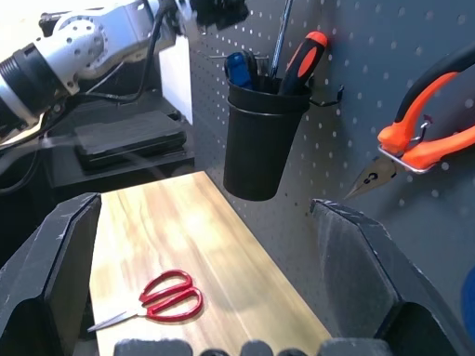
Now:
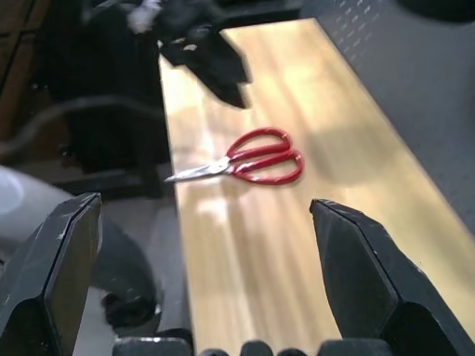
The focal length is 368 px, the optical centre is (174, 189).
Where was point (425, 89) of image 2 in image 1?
[279, 228]
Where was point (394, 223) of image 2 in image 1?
[277, 339]
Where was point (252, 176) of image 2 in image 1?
[161, 315]
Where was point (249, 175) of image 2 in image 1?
[159, 314]
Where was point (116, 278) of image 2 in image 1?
out of view
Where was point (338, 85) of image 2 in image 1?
[226, 225]
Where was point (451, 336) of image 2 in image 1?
on the gripper
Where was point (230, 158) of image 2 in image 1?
[142, 301]
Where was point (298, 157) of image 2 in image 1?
[198, 292]
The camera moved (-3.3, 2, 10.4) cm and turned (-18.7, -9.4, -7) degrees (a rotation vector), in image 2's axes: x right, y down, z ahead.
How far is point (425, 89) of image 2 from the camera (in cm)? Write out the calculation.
In image 1: (279, 228)
Lens distortion: too large to triangulate
Depth by eye ≈ 40.0 cm
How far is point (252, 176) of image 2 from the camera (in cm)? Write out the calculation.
In image 1: (161, 315)
Lens distortion: small
Corrected for the turn = (161, 315) rotated by (18.7, 9.4, 7) degrees = (214, 192)
Shift in x = 214 - 252 = -38 px
Pixels from centre = 214 - 174 = 40 px
Depth = (focal length * move right - pixels from centre * move ahead) / shift = (368 * (-3.3) - 40 * 10.4) / (-38) = (-1214.4 - 416) / (-38) = -1630.4 / (-38) = 42.9 cm
